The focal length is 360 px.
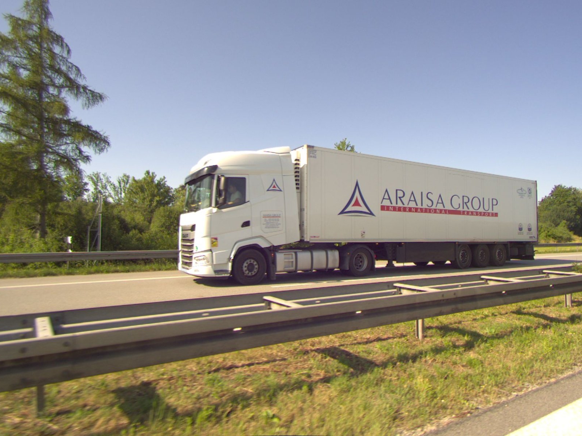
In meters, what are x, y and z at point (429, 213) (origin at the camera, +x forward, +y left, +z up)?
(13.80, -5.35, 0.15)

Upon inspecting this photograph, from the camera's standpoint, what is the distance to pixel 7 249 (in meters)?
15.6

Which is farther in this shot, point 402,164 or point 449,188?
point 449,188

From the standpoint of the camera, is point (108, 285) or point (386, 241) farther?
point (386, 241)

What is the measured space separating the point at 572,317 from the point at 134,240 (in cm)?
1726

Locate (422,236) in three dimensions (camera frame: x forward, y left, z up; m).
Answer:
(13.49, -4.97, -0.67)

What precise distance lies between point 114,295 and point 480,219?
14263 mm

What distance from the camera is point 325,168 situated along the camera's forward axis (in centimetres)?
1138

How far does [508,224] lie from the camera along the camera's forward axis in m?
16.5

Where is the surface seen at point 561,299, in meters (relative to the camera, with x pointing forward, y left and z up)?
(6.51, -4.95, -1.43)

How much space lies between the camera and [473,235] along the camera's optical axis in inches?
598

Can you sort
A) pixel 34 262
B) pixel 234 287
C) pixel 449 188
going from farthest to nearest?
pixel 449 188
pixel 34 262
pixel 234 287

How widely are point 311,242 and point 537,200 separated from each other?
45.1 feet

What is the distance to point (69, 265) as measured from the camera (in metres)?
15.4

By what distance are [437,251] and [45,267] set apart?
15.9m

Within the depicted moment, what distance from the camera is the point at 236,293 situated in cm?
900

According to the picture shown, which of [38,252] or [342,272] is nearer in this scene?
[342,272]

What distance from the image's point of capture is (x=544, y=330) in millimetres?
5066

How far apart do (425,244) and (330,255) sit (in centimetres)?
437

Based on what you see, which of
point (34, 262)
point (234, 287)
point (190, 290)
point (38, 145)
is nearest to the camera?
point (190, 290)

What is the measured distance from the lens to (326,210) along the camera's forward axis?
11373 mm

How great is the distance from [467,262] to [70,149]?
19135mm

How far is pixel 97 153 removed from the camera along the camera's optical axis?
16.8 m
